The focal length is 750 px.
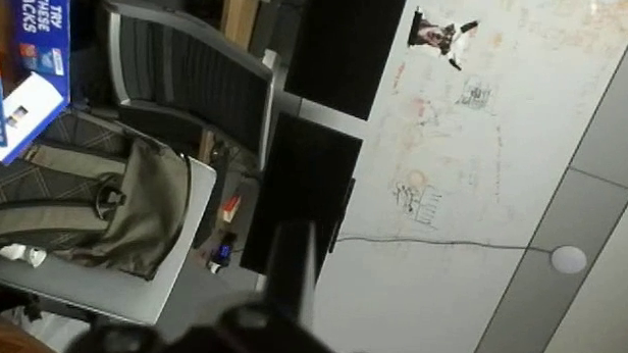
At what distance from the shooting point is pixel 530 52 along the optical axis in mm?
2987

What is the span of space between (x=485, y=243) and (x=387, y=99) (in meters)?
0.842

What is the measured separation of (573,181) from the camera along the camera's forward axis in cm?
320.4

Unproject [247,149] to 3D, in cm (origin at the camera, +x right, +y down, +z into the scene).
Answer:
(-22.5, -9.3, 255.7)

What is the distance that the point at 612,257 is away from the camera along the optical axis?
3328 mm

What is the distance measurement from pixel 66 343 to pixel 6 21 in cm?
236.7

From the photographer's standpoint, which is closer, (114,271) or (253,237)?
(114,271)

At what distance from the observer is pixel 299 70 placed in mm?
3136

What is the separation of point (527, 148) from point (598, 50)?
0.520 meters

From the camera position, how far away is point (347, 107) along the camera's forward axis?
3136 millimetres

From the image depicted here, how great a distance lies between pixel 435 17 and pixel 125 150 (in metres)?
1.626

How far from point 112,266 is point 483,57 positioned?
6.020 ft

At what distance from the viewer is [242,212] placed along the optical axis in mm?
3630

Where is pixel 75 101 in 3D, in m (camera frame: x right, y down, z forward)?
(-0.605, -0.193, 1.941)

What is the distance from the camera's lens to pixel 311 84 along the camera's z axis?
314.3cm

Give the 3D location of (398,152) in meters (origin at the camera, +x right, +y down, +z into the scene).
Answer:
(0.384, -0.110, 3.371)

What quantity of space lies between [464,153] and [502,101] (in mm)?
300

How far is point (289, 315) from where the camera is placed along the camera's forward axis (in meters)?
0.121

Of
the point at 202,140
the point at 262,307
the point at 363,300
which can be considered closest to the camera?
the point at 262,307

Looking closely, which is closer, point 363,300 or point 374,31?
point 374,31

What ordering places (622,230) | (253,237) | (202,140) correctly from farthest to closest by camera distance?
(253,237) > (622,230) > (202,140)

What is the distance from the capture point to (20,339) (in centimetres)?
305.2

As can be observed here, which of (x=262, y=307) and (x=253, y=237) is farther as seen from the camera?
(x=253, y=237)
